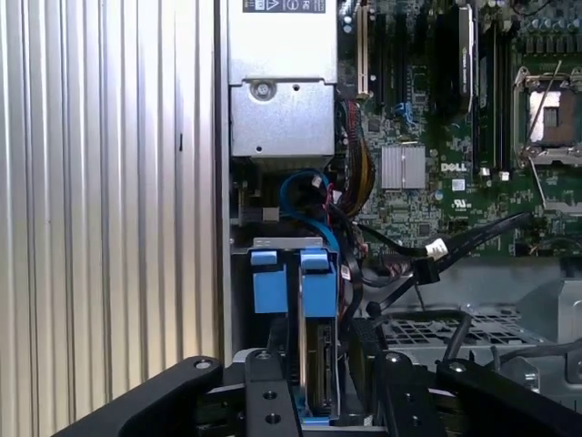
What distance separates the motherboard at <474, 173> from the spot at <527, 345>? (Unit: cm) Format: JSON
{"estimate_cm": 16.7}
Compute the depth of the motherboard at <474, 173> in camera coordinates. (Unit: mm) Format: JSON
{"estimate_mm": 362}
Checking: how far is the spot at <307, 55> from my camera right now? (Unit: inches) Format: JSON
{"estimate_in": 8.4}
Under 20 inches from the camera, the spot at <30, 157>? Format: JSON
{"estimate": true}
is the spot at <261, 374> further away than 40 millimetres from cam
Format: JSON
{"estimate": true}
